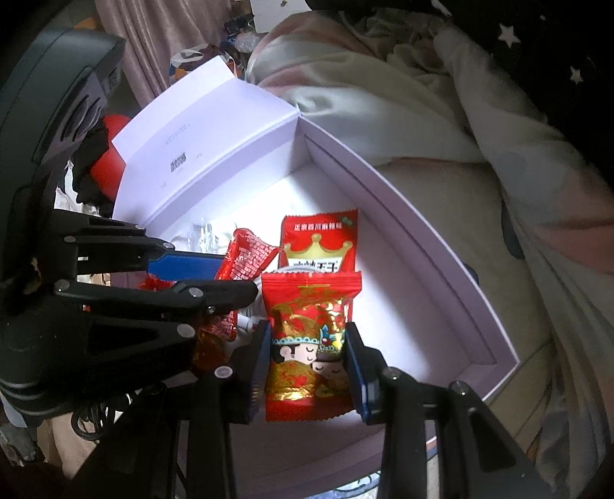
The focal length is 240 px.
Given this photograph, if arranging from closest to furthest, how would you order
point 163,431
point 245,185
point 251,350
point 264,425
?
point 163,431 < point 251,350 < point 264,425 < point 245,185

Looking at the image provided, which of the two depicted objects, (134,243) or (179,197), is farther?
(179,197)

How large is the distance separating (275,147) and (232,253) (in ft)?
0.307

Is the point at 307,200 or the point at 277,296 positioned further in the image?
the point at 307,200

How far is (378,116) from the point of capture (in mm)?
157

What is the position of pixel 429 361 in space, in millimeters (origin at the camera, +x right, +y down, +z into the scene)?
(80, 66, 126)

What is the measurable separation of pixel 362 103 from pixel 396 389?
0.194 metres

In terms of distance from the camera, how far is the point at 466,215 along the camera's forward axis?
0.155 m

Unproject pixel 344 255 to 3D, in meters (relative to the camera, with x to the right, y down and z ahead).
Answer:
(0.027, -0.002, 0.163)

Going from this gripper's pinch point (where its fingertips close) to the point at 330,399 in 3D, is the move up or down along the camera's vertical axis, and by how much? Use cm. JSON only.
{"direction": "down", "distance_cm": 2.8}

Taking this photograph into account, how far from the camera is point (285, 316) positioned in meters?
0.114

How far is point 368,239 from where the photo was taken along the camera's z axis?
0.554ft

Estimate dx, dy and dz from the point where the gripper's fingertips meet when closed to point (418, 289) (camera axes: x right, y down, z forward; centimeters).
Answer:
(7.7, -1.5, 1.8)

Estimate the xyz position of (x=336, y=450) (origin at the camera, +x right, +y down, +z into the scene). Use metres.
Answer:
(0.021, 0.126, 0.116)

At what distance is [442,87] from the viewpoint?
0.456 feet

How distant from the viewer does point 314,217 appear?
179 millimetres

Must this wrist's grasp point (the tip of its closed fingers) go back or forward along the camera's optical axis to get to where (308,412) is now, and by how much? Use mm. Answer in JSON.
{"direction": "back", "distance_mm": 37}

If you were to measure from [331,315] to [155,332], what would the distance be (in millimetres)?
79

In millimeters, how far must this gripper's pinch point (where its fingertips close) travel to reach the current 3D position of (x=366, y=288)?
52

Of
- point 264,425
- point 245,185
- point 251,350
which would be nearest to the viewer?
point 251,350

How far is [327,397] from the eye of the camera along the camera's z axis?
95 millimetres

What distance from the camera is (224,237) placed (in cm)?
19.5

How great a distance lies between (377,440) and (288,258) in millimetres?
139

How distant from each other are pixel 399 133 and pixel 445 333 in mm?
155

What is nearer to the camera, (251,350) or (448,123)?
(251,350)

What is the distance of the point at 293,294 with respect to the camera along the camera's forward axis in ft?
0.383

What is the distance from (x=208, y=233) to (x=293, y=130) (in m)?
0.114
